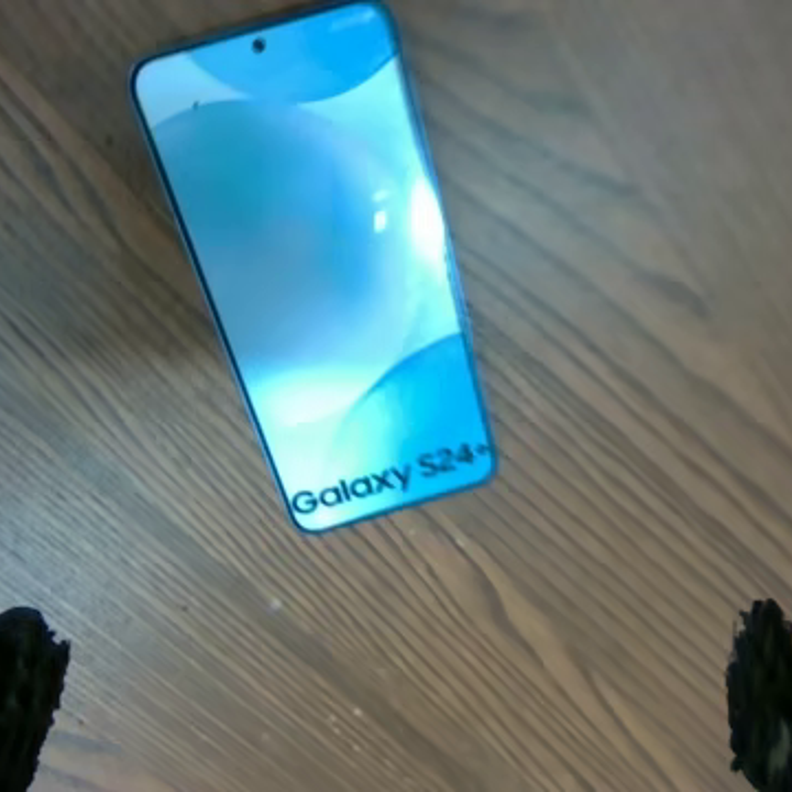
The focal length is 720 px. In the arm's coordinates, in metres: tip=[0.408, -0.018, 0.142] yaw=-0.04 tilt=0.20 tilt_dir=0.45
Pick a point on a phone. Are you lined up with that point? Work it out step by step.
Phone: at (278, 111)
Going straight down, the gripper lands at: (322, 349)
Gap right in the picture ≈ -0.010 m
Gap up in the picture ≈ 0.070 m
Picture right, in the arm's axes = (cos(yaw), sin(yaw)) = (cos(-0.04), sin(-0.04)) = (0.999, -0.040)
Picture up, in the arm's axes = (-sin(yaw), cos(yaw)) = (0.040, 0.999)
Move = gap right × picture right + gap up × picture up = -0.010 × (0.999, -0.040) + 0.070 × (0.040, 0.999) = (-0.007, 0.070) m
Target = tip + move = (0.408, -0.018) + (-0.007, 0.070) = (0.401, 0.052) m
Length of the move = √((-0.007)² + 0.070²) = 0.070 m
Lined up (within 0.02 m)? 0.070 ≥ 0.02, so no
